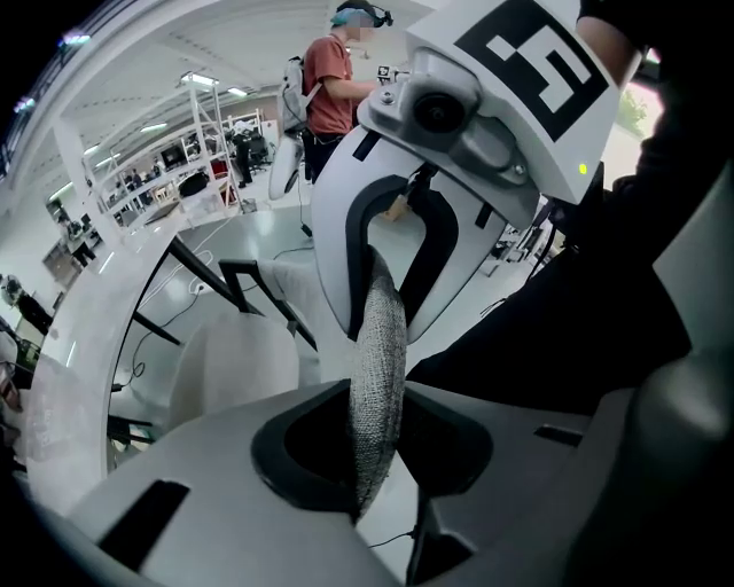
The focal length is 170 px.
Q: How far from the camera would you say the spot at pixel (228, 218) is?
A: 170.9 centimetres
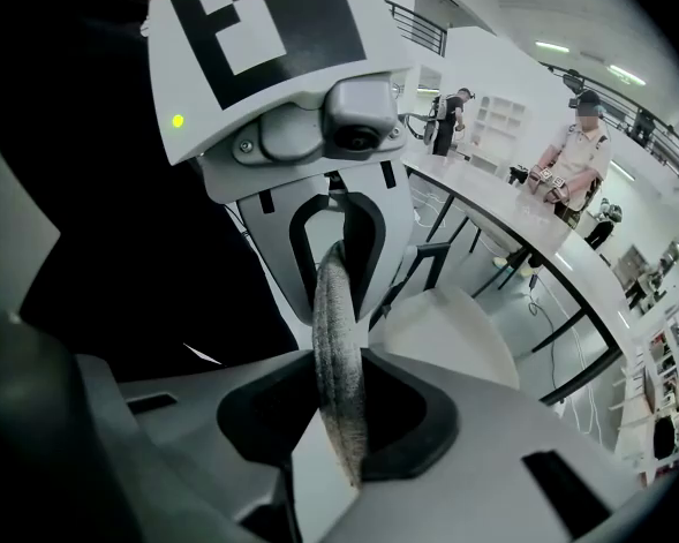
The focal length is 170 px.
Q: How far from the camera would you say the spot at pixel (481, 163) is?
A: 254.1 centimetres
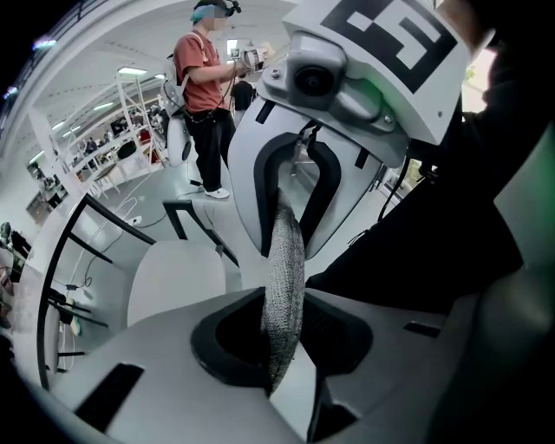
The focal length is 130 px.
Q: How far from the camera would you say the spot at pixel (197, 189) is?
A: 137.7 centimetres
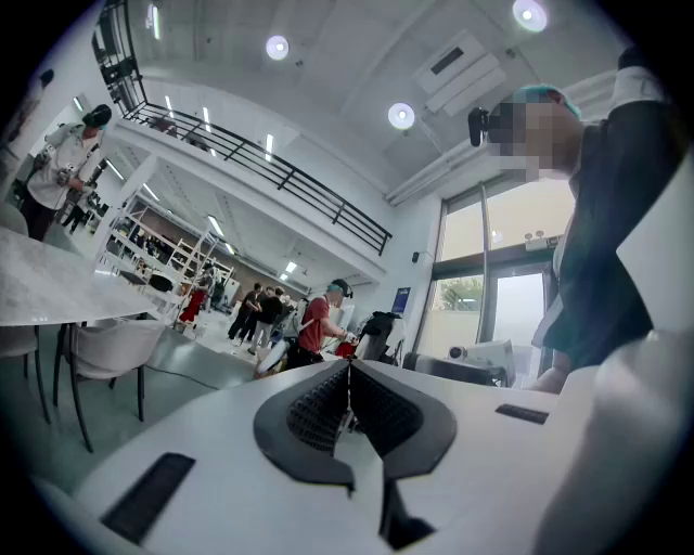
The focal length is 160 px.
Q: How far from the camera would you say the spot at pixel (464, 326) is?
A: 184.8 centimetres
